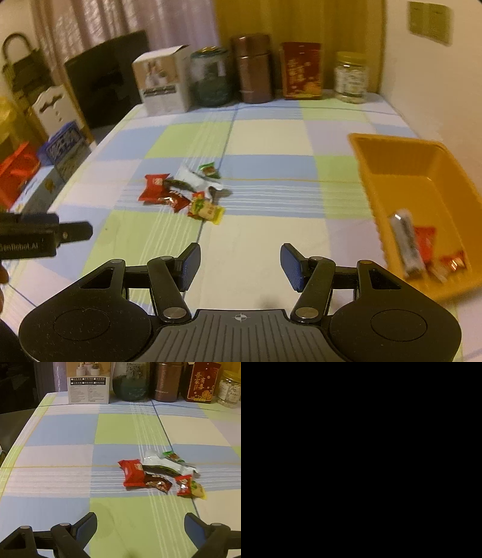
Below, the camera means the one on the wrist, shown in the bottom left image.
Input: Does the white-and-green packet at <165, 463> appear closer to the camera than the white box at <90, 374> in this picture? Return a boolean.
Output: true
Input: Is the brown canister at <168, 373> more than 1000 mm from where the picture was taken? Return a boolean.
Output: false
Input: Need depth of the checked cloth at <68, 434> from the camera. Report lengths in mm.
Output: Maybe 437 mm.
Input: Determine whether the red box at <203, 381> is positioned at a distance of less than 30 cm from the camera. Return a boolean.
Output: false
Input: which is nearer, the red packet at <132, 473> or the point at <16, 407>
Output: That's the red packet at <132, 473>.
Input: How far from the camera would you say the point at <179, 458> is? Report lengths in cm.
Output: Roughly 37.3 cm.
